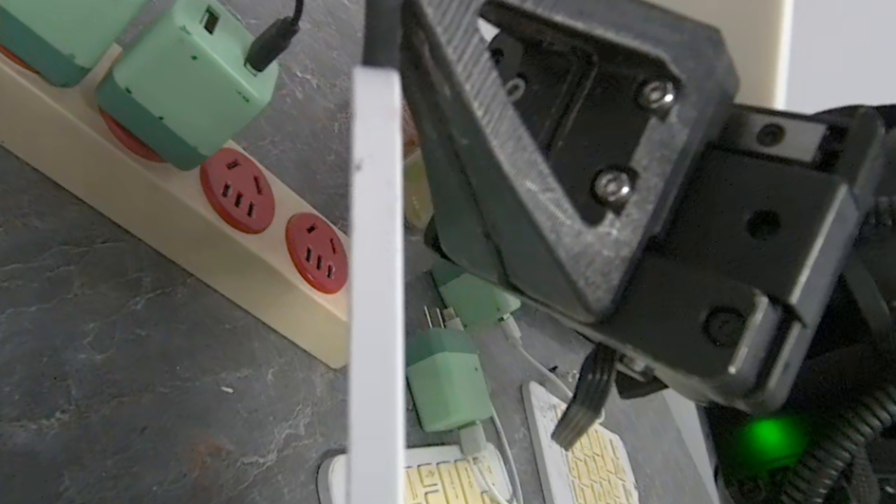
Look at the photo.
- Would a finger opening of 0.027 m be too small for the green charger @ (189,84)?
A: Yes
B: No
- A
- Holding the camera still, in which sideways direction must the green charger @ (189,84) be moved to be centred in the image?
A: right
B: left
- A
